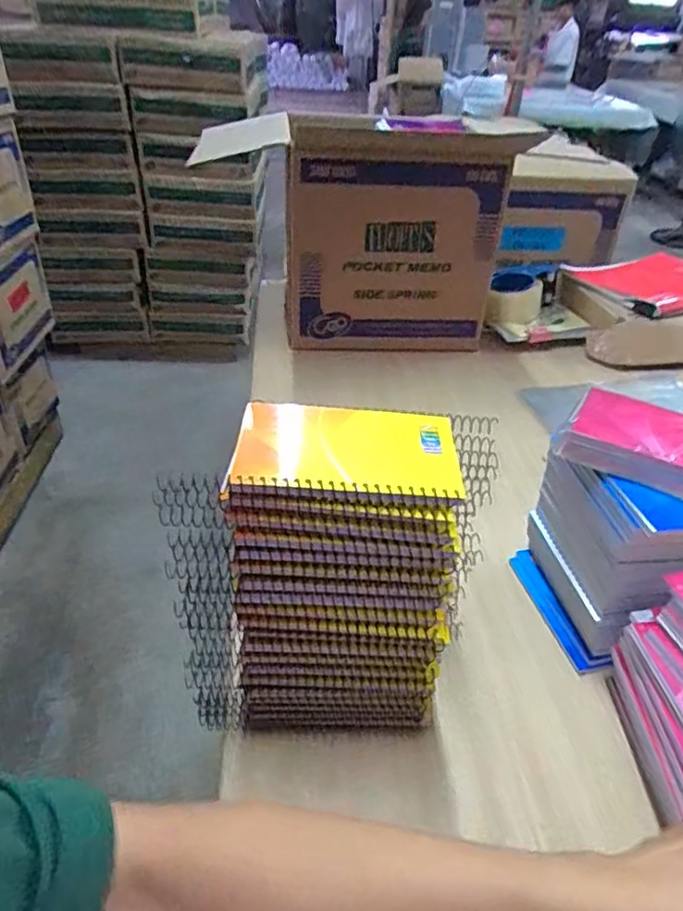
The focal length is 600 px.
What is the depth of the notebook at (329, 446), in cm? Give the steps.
Edge pixels: (232, 455), (458, 457)
True size ≈ 14.1 cm
Size in the image = √((458 - 232)² + (457 - 455)²) = 226 px
Depth = focal length × true size / size in the image = 600 × 14.1 / 226 = 37.4 cm
